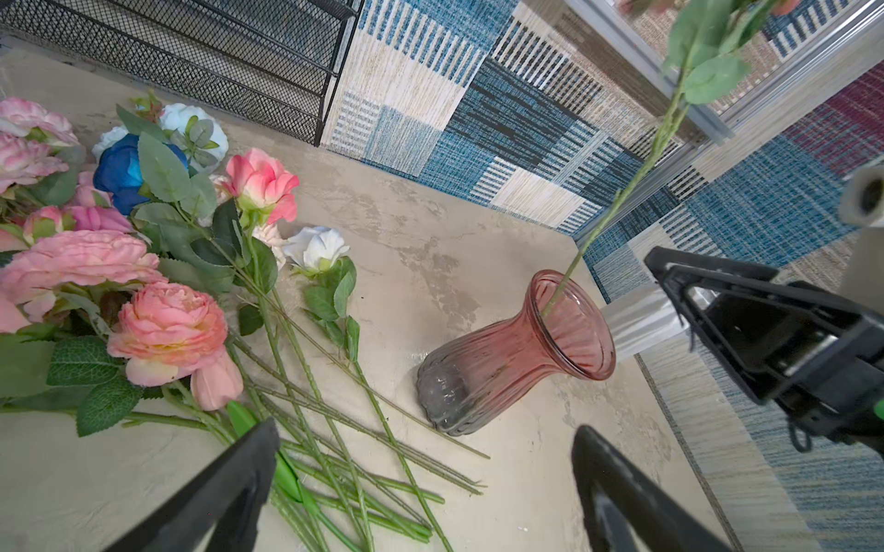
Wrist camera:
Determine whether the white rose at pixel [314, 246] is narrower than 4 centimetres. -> Nope.
